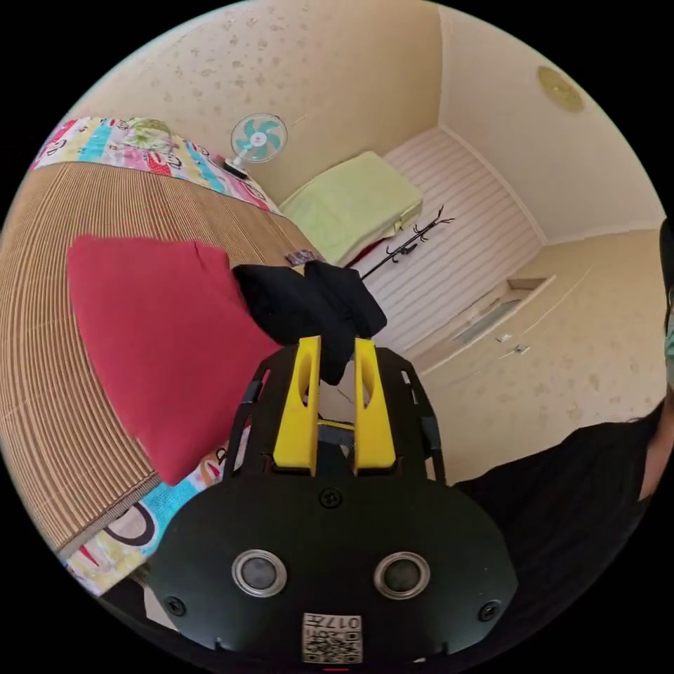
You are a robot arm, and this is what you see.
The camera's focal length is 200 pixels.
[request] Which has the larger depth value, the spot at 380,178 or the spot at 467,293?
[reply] the spot at 467,293
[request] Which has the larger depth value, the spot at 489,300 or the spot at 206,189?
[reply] the spot at 489,300
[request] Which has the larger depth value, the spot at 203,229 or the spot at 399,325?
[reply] the spot at 399,325
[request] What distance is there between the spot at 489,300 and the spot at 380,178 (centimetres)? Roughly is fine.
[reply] ~197 cm
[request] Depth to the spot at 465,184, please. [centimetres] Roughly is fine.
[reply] ~177 cm
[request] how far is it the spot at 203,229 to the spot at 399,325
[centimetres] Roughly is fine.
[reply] ~240 cm
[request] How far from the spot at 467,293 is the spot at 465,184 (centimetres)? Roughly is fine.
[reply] ~151 cm
